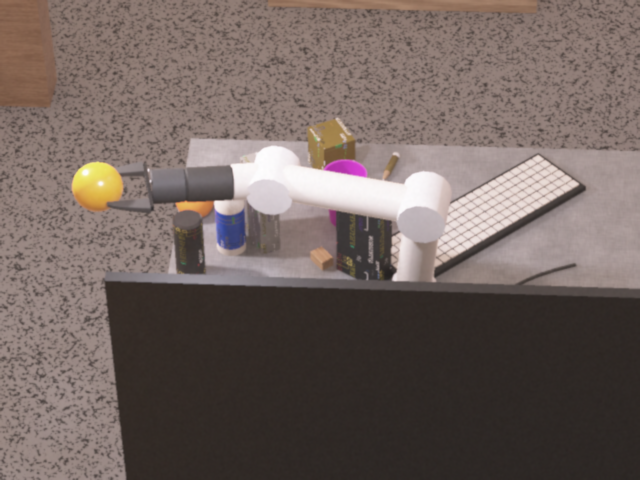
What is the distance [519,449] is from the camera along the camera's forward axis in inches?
128.93

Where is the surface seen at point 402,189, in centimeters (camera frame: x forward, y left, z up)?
(336.4, -13.3, 8.2)

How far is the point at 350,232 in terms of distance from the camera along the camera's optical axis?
12.065ft

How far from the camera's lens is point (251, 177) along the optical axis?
3465 mm

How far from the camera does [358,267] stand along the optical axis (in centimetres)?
372.0

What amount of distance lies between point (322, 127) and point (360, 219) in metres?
0.346

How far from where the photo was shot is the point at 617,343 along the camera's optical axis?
3.108 metres

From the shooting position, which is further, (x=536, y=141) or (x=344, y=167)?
(x=536, y=141)

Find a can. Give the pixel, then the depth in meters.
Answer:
(189, 242), 3.673 meters

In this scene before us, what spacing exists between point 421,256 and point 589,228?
1.814ft

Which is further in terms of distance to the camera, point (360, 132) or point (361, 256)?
point (360, 132)

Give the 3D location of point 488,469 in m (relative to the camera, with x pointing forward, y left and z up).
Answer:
(3.310, -0.268, -0.365)

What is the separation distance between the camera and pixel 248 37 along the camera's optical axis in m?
5.632

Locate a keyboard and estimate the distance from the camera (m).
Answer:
(498, 210), 3.853 m

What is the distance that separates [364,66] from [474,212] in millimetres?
1738

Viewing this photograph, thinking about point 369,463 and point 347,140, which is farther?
point 347,140

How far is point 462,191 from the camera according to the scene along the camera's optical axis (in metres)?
3.920

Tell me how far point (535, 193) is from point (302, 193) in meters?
0.620

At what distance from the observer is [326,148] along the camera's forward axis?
3885mm
